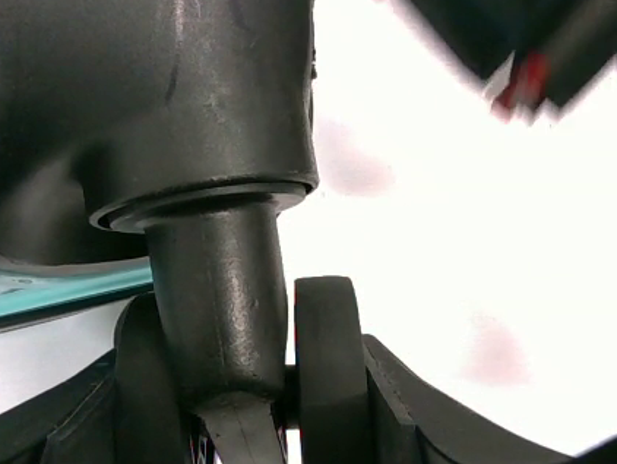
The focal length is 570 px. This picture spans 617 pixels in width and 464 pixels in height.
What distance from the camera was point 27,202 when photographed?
0.321 feet

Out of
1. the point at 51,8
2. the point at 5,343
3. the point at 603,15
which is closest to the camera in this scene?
the point at 51,8

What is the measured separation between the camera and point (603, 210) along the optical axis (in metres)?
0.355

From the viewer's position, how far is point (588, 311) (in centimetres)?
34.5

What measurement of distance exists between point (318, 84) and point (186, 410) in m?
0.261

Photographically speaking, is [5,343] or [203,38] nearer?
[203,38]

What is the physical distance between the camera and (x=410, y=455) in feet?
0.261

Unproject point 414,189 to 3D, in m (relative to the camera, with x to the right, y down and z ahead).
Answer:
(0.060, -0.024, 0.336)

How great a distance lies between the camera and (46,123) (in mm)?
91

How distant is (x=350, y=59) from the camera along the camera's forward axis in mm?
341

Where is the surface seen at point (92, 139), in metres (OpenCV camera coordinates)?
(-0.035, -0.015, 0.091)

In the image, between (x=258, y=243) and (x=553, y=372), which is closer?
(x=258, y=243)

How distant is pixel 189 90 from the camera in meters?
0.089

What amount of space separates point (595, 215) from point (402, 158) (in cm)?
12.5

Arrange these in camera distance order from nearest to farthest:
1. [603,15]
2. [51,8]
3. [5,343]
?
[51,8] < [603,15] < [5,343]

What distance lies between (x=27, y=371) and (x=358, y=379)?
243 mm

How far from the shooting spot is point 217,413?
103mm

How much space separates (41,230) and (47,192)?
0.011m

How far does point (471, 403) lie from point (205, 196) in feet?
0.916

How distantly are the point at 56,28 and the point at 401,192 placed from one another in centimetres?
26.4

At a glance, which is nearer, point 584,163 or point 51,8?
point 51,8

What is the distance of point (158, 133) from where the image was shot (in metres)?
0.090

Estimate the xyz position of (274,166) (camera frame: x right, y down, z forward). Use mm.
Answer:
(-6, -10, 92)
